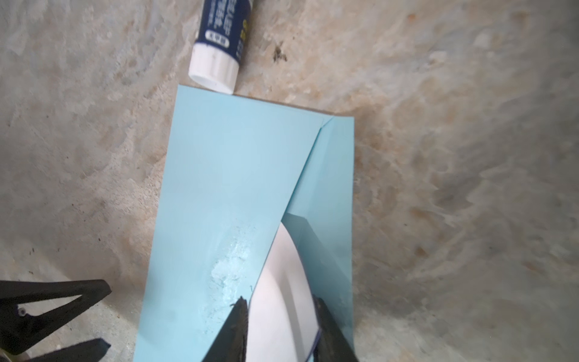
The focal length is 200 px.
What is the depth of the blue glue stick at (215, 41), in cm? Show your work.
True span ≈ 2.3 cm
Opposite edges: (197, 37), (243, 48)
Span in the image = √((243 − 197)² + (48 − 37)²) = 47 px
Distance = focal length × true span / span in the image = 200 × 2.3 / 47 = 9.8 cm
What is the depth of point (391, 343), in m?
0.106
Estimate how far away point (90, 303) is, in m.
0.165
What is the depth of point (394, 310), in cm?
10.5
